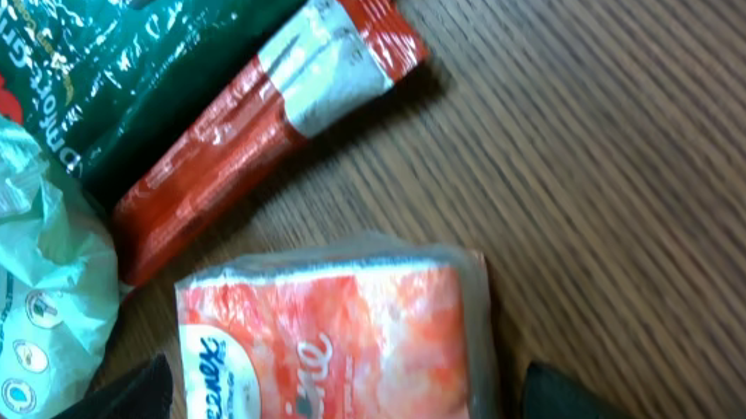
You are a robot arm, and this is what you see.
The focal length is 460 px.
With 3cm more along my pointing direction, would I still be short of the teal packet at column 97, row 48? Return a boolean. True
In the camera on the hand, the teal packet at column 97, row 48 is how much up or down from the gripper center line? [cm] 6.0 up
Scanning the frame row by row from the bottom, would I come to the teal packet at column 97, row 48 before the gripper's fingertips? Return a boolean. False
